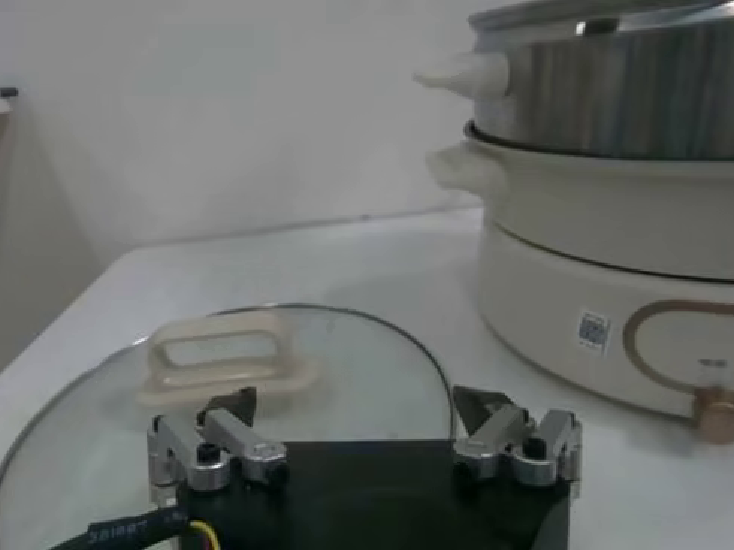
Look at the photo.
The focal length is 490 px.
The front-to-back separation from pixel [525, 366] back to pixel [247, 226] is 12.4 in.
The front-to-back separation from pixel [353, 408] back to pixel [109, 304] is 7.0 in.
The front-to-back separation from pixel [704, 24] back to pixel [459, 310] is 8.6 in.
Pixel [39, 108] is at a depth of 22.6 in.
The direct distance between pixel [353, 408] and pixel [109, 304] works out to 12.6 in.
